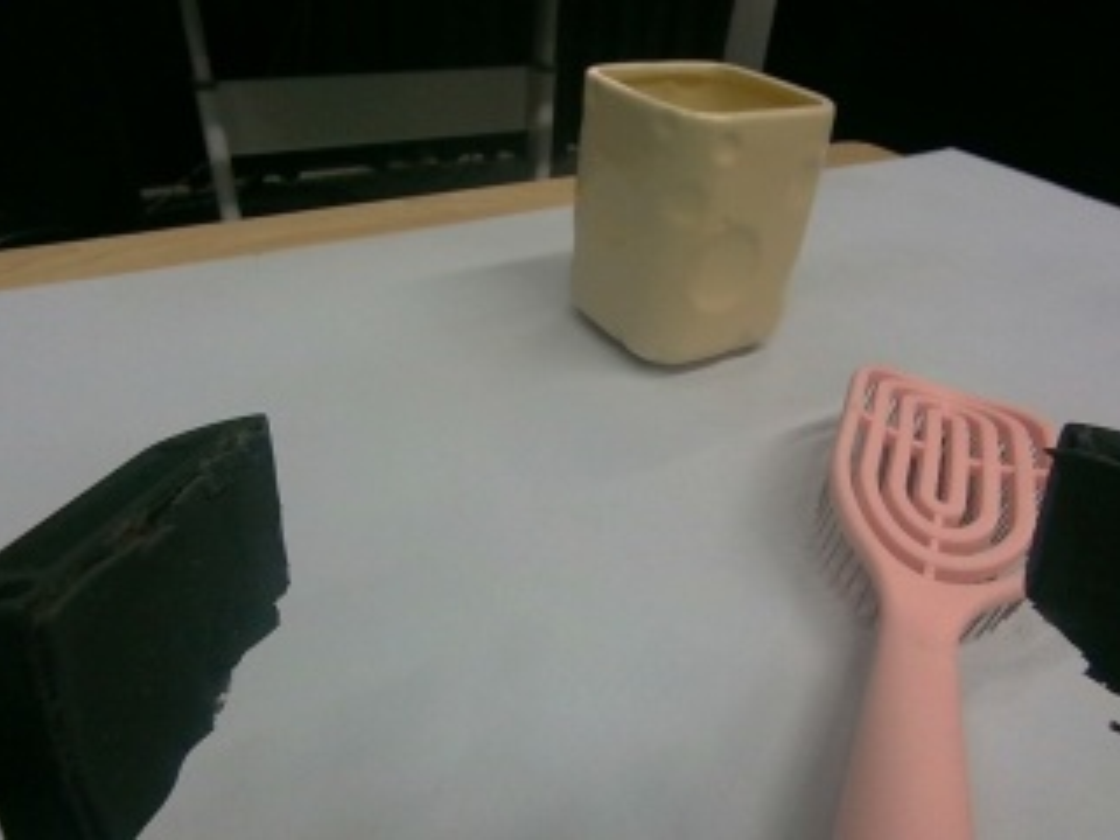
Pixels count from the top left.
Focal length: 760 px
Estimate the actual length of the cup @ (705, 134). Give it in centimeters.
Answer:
about 13.8 centimeters
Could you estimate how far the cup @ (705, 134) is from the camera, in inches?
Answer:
about 10.7 inches
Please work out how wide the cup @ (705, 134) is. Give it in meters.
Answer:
about 0.096 meters
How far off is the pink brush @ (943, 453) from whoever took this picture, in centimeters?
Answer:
about 25.8 centimeters
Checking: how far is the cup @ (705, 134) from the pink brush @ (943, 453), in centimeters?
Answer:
about 13.9 centimeters
